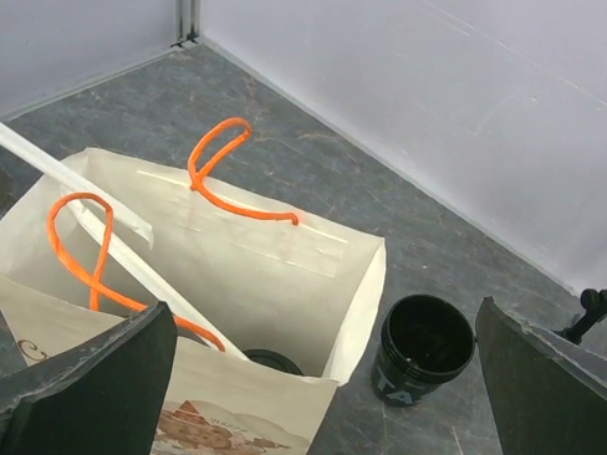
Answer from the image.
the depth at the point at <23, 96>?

810 millimeters

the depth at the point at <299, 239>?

380 millimeters

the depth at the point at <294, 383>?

289 millimeters

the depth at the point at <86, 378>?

96 millimeters

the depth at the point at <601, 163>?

644 millimeters

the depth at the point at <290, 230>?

376 millimeters

